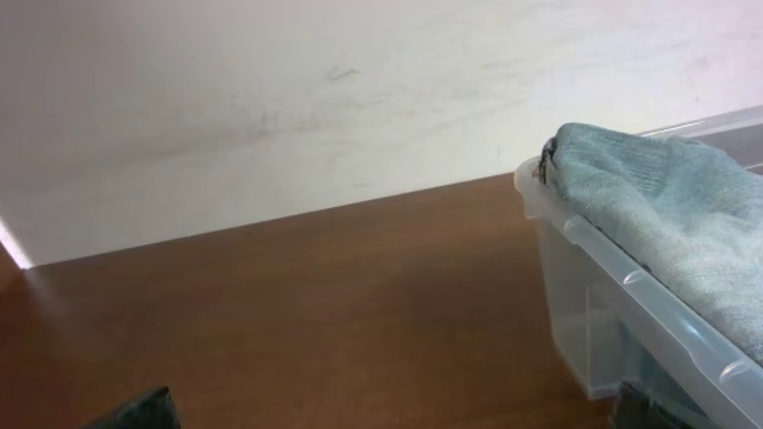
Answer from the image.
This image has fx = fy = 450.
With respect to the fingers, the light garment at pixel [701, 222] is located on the right.
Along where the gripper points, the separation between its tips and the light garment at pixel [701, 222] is 0.116m.
